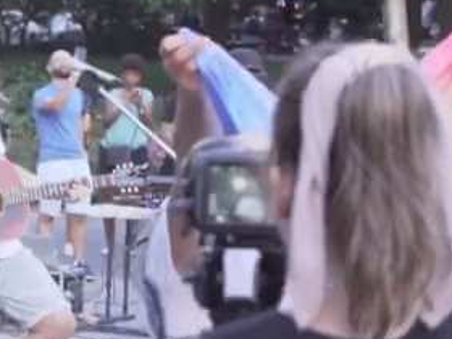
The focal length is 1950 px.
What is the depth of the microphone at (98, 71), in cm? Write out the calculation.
Edges: (72, 58), (120, 82)
Actual size parallel to the image plane ≈ 26.4 cm
Apparent size = √((120 − 72)² + (82 − 58)²) = 54 px
Depth = focal length × actual size ÷ apparent size = 1950 × 26.4 ÷ 54 = 953.3 cm
